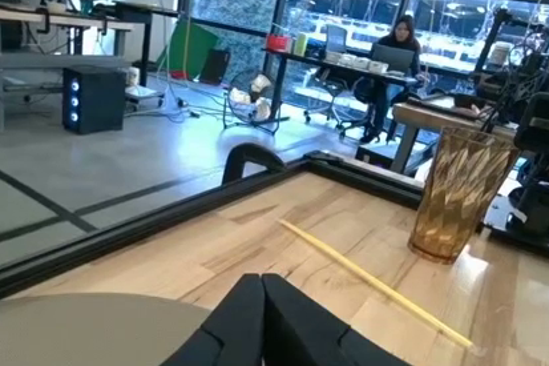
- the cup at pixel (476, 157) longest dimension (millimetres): 162
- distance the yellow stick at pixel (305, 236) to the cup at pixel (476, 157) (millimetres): 214
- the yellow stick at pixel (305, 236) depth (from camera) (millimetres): 545
